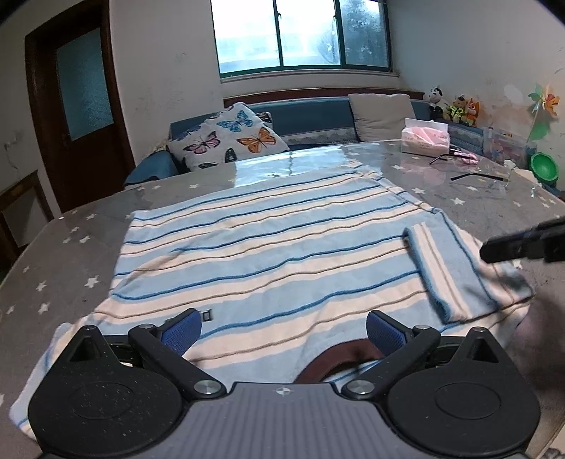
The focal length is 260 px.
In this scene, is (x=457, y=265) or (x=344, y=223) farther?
(x=344, y=223)

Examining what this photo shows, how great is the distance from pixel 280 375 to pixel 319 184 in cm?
32.9

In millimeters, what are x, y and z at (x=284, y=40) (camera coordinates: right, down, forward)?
(-8, -2142, 2088)

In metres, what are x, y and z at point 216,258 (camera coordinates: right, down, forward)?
(-0.074, 0.011, 0.278)

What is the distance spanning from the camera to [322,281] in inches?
9.09

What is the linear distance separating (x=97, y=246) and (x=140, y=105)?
5.826 feet

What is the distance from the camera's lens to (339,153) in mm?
576

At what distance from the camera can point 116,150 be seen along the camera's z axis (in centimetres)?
177.4

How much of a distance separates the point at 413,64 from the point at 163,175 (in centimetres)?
276.1

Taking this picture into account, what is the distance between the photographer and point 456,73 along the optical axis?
1.623m

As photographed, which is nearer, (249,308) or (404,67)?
(249,308)

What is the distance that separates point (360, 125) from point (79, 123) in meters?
2.470

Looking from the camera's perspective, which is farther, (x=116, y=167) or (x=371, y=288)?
(x=116, y=167)

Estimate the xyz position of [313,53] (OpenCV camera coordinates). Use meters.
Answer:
(0.304, -2.073, 2.234)

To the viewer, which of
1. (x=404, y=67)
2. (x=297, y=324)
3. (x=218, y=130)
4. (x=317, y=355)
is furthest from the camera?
(x=404, y=67)

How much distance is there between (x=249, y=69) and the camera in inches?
85.84

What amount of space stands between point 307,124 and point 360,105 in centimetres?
46.1

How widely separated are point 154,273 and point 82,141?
232.5 cm

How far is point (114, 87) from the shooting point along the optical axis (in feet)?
4.495

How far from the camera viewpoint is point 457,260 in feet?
0.733

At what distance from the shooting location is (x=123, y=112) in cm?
150.7

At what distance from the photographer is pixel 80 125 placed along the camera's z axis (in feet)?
5.394

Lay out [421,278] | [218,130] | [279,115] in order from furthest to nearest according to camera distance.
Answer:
1. [279,115]
2. [218,130]
3. [421,278]
